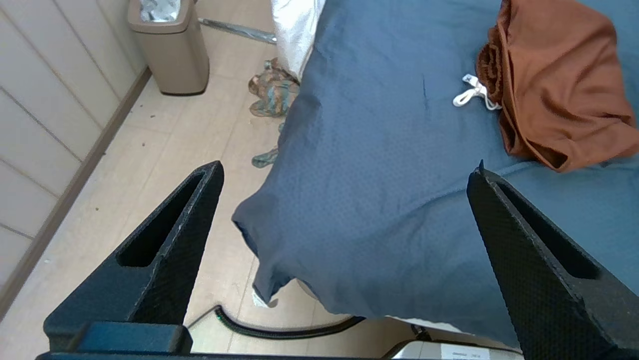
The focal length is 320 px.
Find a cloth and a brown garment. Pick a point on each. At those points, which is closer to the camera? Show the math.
Cloth: pixel (356, 224), depth: about 39.3 cm
Brown garment: pixel (549, 68), depth: about 45.7 cm
Depths: 39.3 < 45.7
Answer: cloth
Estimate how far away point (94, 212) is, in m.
0.897
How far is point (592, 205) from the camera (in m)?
0.444
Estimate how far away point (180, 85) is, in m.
1.025
